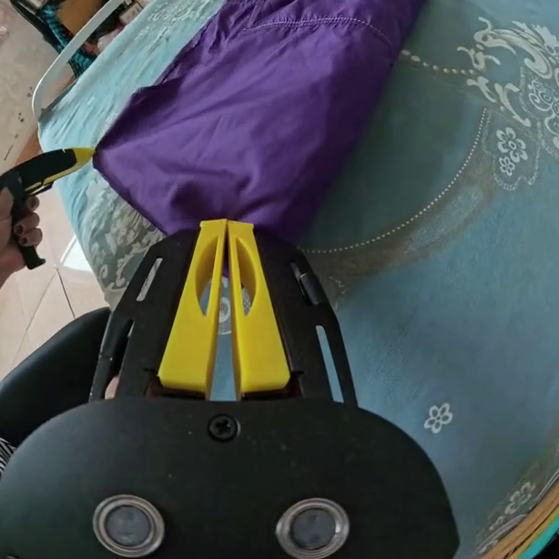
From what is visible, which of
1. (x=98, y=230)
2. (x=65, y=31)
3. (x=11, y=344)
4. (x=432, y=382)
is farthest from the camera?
(x=11, y=344)

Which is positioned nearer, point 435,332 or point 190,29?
point 435,332

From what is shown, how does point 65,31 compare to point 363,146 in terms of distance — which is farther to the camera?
point 65,31

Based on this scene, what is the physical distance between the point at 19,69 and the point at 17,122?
65.9cm

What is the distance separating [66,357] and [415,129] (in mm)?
562

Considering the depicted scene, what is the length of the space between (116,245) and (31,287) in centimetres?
219.0

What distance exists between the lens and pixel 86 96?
1.553 feet

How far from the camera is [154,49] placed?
41.0cm

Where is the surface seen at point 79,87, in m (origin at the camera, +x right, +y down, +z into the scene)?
(-0.637, -0.612, 0.504)

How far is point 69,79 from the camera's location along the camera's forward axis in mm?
1627

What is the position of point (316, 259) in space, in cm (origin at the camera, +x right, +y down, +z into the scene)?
(3.7, -1.9, 25.5)

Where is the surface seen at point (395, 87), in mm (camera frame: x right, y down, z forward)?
(156, -221, 245)

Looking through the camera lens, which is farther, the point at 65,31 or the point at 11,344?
the point at 11,344

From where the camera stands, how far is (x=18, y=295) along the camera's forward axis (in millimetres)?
1586

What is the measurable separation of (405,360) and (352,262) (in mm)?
103

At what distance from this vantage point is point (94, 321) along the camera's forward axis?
33.6cm

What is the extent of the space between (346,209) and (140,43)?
74.9 centimetres

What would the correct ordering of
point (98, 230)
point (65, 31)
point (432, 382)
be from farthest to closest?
point (65, 31), point (98, 230), point (432, 382)

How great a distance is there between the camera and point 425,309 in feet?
0.72

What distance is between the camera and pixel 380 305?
233 millimetres

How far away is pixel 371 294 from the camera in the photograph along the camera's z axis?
0.24m

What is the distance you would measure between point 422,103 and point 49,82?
1.07 m

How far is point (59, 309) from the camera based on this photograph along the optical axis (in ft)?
4.42
